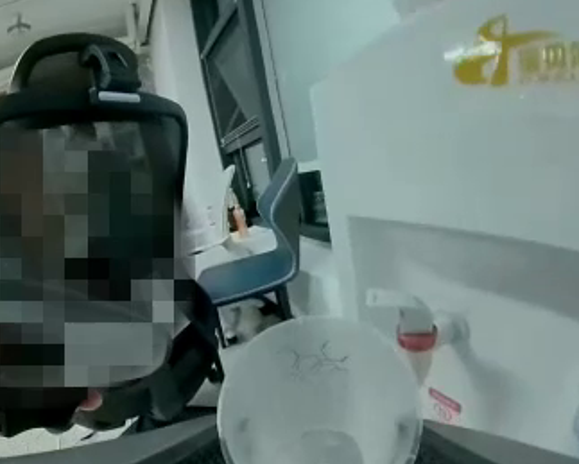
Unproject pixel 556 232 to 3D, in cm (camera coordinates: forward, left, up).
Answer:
(7.3, -9.7, 0.5)

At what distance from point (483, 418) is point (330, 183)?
219mm

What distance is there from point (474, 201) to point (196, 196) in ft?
8.335

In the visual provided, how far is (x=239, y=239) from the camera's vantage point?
1.948 m

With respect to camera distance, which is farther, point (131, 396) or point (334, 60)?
point (334, 60)

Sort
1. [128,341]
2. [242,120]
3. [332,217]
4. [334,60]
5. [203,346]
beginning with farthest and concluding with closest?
1. [242,120]
2. [334,60]
3. [203,346]
4. [332,217]
5. [128,341]

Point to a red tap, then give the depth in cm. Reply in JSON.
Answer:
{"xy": [418, 330], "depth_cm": 13.8}

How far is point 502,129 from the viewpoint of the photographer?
0.085m

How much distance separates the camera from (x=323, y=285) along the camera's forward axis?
3.229ft

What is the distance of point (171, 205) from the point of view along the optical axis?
27.91 inches

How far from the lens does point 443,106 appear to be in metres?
0.106

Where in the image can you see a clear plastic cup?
[316,416]

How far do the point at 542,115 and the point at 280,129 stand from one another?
165.9cm

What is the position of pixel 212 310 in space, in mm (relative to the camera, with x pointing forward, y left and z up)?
(807, 243, -237)

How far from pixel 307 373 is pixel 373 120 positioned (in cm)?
13.3

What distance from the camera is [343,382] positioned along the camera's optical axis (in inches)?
3.12

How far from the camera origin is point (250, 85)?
69.32 inches

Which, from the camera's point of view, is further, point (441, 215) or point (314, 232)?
point (314, 232)

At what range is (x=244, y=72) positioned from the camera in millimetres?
1806
